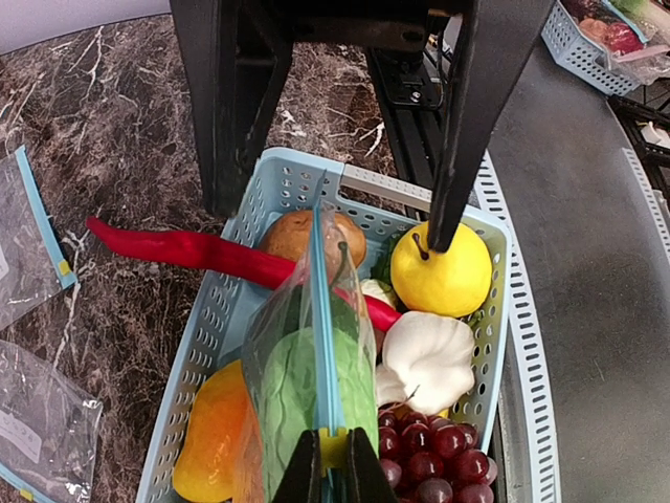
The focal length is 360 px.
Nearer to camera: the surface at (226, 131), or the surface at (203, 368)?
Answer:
surface at (226, 131)
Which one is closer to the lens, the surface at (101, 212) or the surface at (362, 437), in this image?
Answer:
surface at (362, 437)
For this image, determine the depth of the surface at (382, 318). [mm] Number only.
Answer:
238
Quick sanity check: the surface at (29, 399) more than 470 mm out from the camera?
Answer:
no
